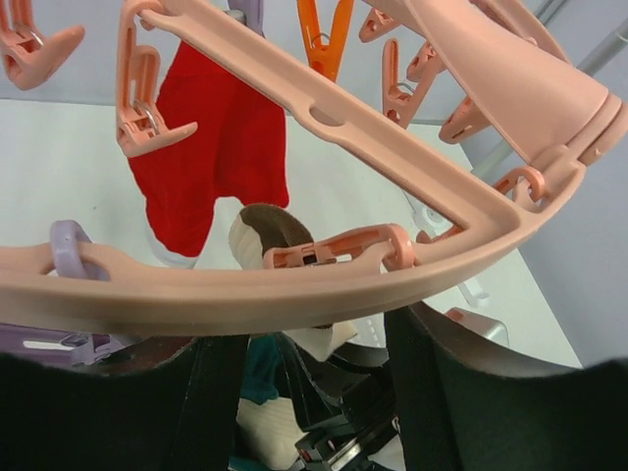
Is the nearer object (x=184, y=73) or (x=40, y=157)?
(x=184, y=73)

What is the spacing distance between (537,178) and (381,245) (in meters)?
0.064

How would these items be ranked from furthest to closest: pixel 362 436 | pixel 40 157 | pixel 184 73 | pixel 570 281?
pixel 570 281
pixel 40 157
pixel 184 73
pixel 362 436

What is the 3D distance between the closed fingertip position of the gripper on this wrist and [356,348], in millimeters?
102

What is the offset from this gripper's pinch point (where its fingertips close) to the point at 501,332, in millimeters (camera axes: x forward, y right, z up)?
(2, 74, -19)

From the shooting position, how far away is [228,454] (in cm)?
10.6

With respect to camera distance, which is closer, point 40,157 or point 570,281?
point 40,157

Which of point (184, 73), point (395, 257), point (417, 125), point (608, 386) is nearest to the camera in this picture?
point (608, 386)

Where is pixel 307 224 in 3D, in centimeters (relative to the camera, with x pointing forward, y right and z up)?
(65.7, -2.0, 2.2)

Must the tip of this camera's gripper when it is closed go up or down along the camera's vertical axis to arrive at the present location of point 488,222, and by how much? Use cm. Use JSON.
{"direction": "up", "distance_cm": 2.3}

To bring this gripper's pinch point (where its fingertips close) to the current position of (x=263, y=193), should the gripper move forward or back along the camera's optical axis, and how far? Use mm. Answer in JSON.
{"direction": "forward", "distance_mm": 235}

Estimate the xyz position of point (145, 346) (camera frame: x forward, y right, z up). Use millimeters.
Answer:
(82, -37, -24)

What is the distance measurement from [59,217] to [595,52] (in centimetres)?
70.3

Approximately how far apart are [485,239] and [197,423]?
0.083 meters

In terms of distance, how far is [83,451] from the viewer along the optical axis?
48 mm

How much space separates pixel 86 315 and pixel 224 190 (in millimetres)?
310

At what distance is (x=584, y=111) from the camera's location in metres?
0.125

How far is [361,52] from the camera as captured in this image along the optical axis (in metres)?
0.721

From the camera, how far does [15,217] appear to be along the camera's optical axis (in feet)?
1.634

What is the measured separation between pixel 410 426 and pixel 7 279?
0.096 meters

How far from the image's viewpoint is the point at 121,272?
0.073 m

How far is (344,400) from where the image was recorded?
182 mm

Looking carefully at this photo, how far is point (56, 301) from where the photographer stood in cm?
6.5

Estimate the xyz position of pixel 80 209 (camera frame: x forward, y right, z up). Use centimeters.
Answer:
(53.4, -33.5, 3.9)

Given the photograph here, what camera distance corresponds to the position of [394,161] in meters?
0.108

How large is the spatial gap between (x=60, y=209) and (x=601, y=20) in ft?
3.111

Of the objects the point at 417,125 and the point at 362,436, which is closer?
the point at 362,436
